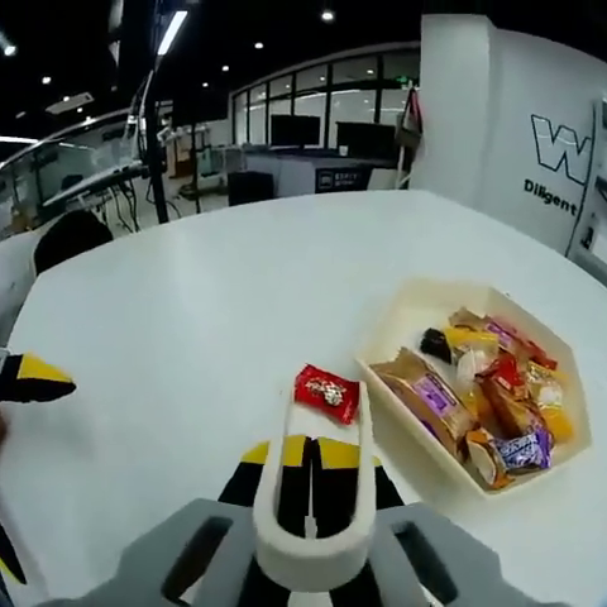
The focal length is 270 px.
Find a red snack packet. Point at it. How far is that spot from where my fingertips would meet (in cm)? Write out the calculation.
Where the fingertips would meet: at (325, 426), depth ~ 12.8 cm
Red snack packet: at (323, 391), depth ~ 16.2 cm
Forward = object depth - fingertip depth = 16.2 - 12.8 = 3.4 cm
Right of the fingertips ~ 0.1 cm
Down from the fingertips ~ -0.9 cm
Straight-line distance = sqrt(forward**2 + right**2 + down**2) = sqrt(3.4**2 + 0.1**2 + (-0.9)**2) = 3.5 cm
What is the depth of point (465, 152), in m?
1.610
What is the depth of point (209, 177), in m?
3.668
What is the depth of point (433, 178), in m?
1.972
